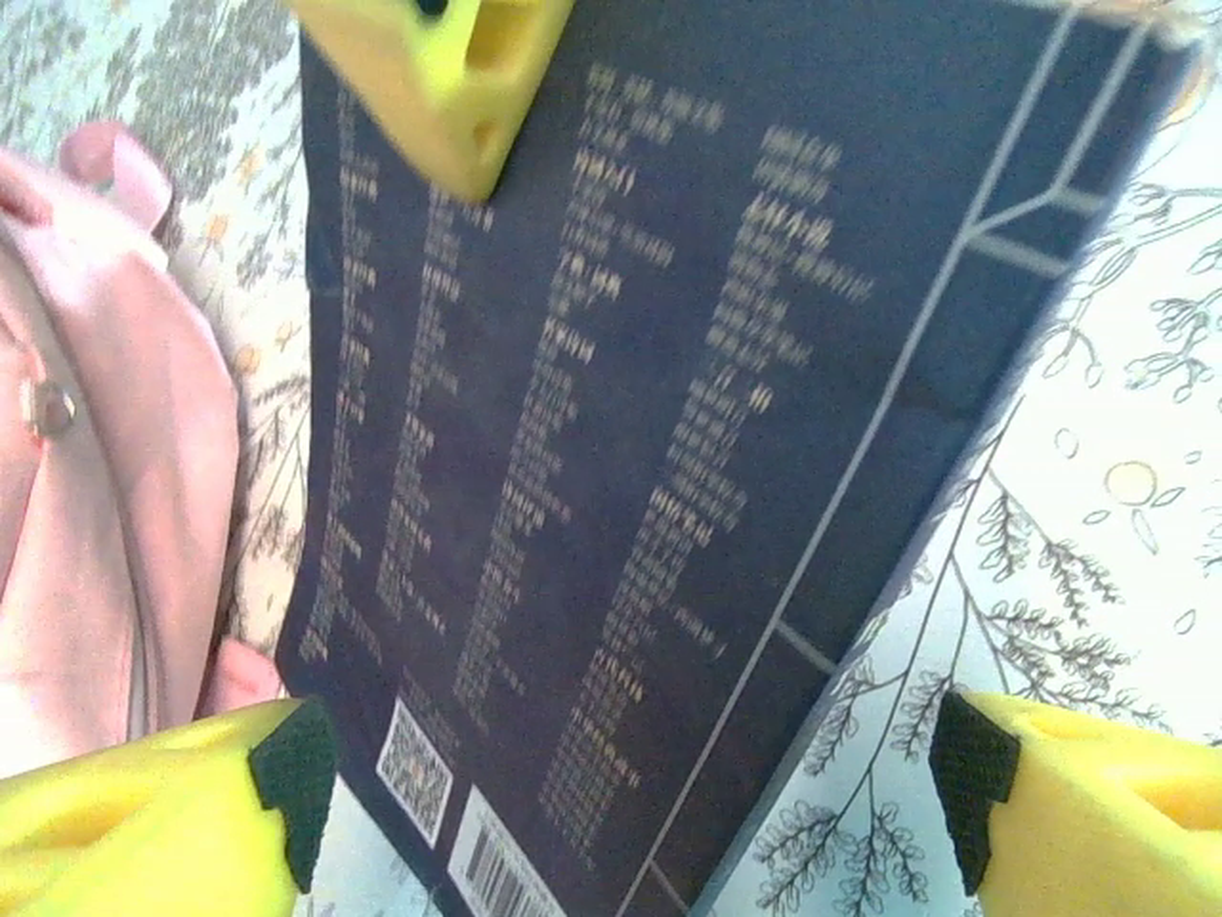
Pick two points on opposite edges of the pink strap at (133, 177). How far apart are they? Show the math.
Physical span ~ 4.8 cm
Opposite edges: (73, 134), (169, 203)
Span in pixels = sqrt((169 - 73)**2 + (203 - 134)**2) = 118 px
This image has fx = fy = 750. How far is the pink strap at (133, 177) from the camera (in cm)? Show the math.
Depth = focal length * physical span / span in pixels = 750 * 4.8 / 118 = 30.5 cm
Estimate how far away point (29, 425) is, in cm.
17.3
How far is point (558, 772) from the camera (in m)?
0.130
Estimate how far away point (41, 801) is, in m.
0.069
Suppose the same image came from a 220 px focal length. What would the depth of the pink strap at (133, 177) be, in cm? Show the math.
Depth = focal length * physical span / span in pixels = 220 * 4.8 / 118 = 8.9 cm
